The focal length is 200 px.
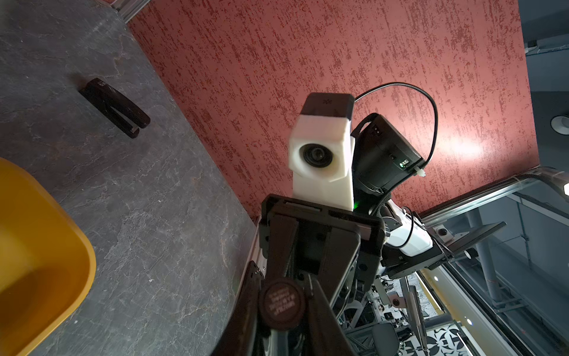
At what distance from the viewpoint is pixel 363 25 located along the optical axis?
0.567m

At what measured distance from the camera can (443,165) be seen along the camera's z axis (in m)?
0.690

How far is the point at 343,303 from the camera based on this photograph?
0.474ft

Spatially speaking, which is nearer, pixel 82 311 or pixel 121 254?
pixel 82 311

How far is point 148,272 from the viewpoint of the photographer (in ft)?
1.057

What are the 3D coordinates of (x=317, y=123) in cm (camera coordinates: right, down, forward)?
(2.0, -2.8, 11.5)

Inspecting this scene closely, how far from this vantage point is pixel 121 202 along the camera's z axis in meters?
0.332

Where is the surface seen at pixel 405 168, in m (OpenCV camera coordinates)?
(0.121, -0.007, 0.197)

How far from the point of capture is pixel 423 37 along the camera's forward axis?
0.568m

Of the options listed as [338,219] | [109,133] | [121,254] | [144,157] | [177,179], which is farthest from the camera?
[177,179]

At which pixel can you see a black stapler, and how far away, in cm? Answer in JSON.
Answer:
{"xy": [115, 108], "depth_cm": 36.7}

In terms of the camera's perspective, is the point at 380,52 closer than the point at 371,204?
No

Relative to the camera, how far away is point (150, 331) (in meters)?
0.290

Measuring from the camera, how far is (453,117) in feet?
2.080

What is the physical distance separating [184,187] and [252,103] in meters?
0.332

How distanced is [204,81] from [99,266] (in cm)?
54.6

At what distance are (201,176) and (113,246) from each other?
287 millimetres

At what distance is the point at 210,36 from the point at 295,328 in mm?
721
